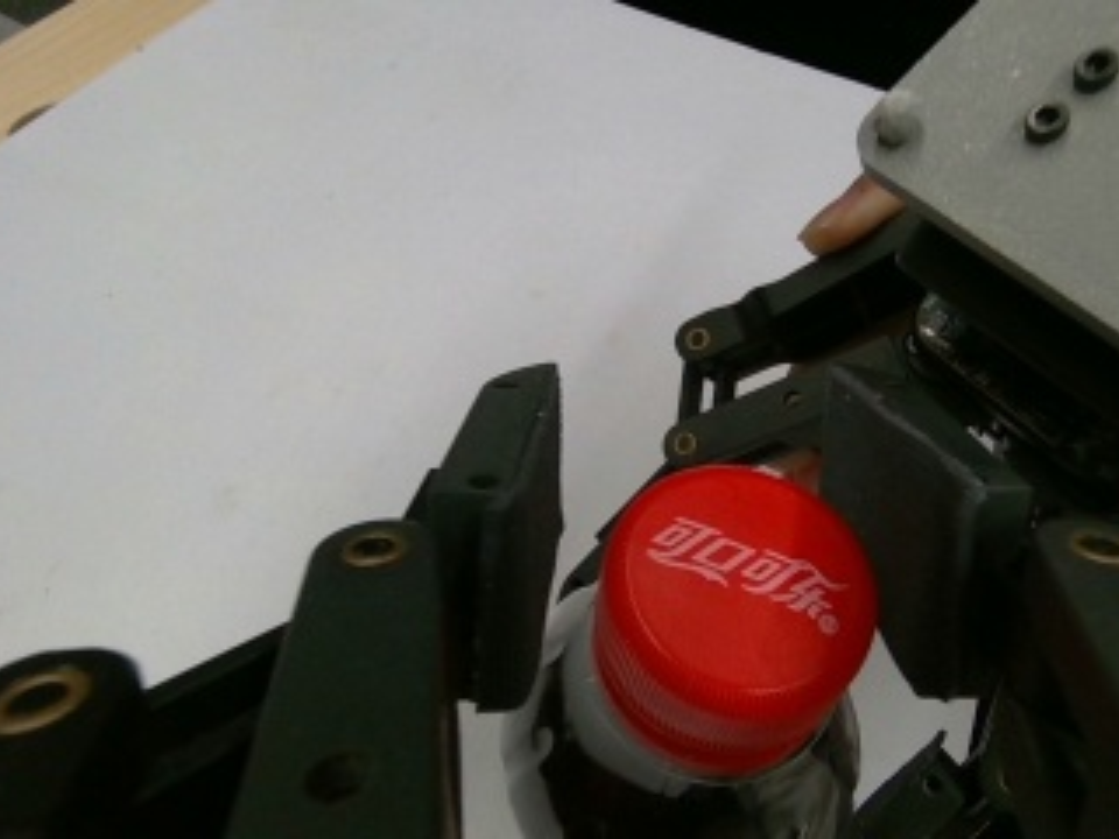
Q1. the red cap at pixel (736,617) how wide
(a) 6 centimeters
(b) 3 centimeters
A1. (b)

